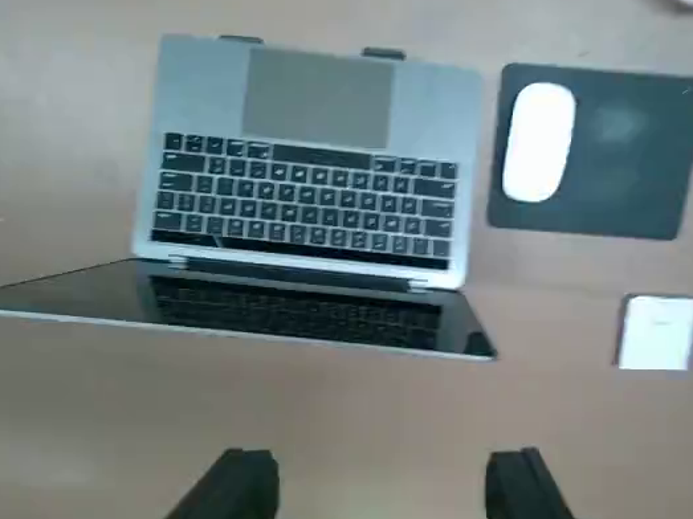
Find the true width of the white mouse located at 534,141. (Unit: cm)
6.1 cm
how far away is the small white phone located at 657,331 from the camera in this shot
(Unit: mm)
563 mm
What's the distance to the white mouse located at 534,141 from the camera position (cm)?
49.8 cm
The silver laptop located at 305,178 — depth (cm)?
47.4 cm
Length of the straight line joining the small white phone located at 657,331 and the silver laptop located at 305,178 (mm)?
408 mm
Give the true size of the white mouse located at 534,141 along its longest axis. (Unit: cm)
11.4 cm
